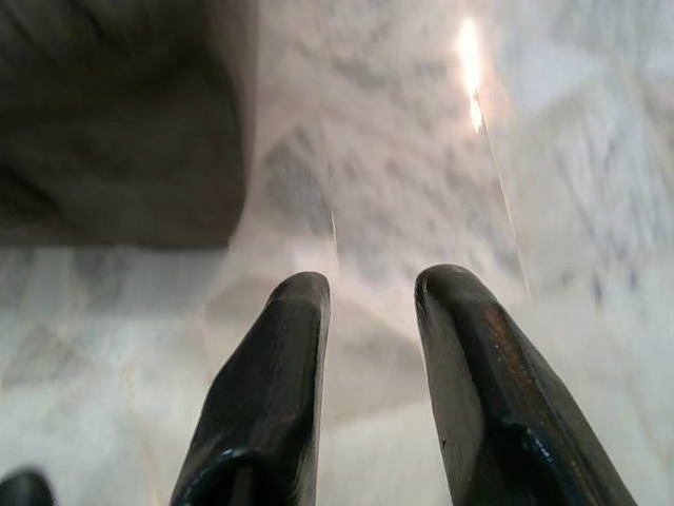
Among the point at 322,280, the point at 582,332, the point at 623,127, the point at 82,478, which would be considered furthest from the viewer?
the point at 623,127

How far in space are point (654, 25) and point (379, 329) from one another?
888mm

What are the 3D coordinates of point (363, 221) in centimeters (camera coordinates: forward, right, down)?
(74.1, 4.7, -4.1)

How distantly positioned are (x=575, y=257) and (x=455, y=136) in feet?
1.021

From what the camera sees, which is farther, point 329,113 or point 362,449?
point 329,113

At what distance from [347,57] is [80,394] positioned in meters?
0.749

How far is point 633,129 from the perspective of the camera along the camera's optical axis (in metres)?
0.852

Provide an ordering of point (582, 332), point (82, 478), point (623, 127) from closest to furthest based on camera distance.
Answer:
point (82, 478)
point (582, 332)
point (623, 127)

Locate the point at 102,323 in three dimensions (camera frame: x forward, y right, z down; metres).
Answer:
(0.651, -0.359, 0.119)

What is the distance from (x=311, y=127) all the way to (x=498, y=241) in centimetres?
40.1

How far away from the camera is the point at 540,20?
90.2cm

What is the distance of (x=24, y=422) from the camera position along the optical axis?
60.7cm

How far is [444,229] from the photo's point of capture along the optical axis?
0.751m

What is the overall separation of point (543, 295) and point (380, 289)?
28.7 centimetres

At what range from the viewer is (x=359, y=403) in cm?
65.4

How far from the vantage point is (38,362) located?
0.629 m

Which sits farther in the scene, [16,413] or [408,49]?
[408,49]

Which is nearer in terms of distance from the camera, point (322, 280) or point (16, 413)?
point (322, 280)

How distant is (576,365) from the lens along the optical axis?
71.4 cm

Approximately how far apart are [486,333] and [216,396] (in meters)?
0.043

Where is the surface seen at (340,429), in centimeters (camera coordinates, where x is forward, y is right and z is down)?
(64.2, 0.6, 27.8)

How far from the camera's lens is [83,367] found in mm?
631

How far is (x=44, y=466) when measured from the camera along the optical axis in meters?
0.595
